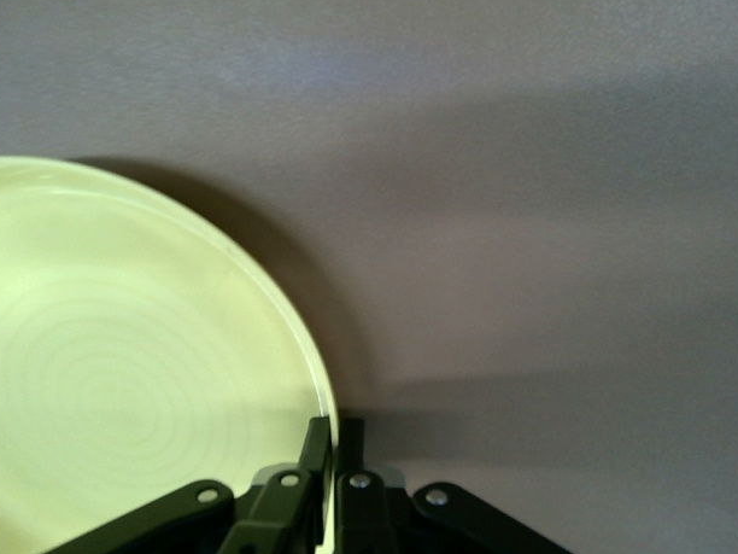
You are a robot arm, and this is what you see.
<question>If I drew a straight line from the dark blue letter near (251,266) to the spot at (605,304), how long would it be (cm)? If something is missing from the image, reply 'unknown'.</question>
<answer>unknown</answer>
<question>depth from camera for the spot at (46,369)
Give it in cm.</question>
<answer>16.8 centimeters or so.</answer>
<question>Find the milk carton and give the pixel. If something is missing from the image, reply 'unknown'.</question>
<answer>unknown</answer>
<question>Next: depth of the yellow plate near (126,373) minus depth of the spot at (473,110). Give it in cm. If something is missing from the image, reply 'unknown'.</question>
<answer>It's 4.2 centimeters deeper.</answer>
